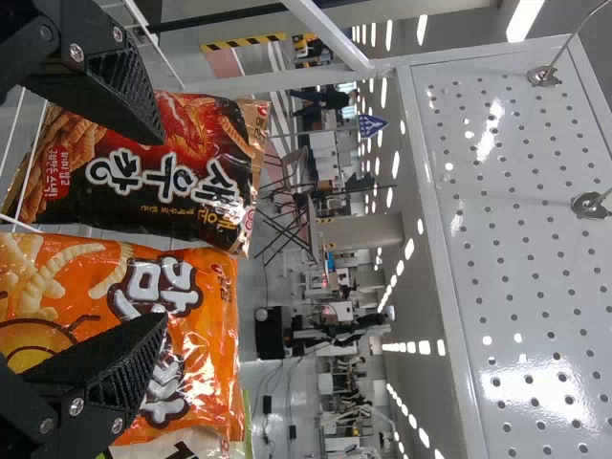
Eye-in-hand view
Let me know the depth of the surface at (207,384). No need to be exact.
11 in
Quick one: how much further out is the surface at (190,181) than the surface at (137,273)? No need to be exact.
2 in
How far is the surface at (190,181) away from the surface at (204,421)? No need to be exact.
8 in
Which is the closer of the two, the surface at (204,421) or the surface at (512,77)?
the surface at (204,421)
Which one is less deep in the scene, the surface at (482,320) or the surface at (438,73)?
the surface at (482,320)
